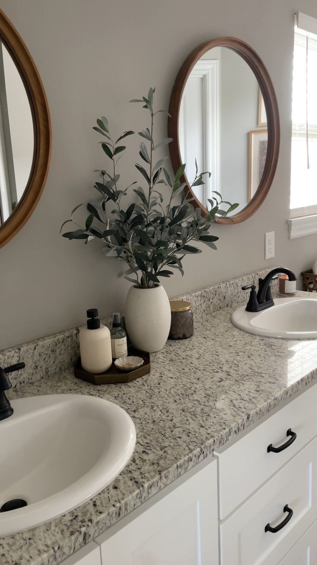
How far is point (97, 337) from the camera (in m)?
1.132
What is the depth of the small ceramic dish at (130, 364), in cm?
117.6
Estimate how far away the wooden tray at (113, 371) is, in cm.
113.2
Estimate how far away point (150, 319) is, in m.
1.271
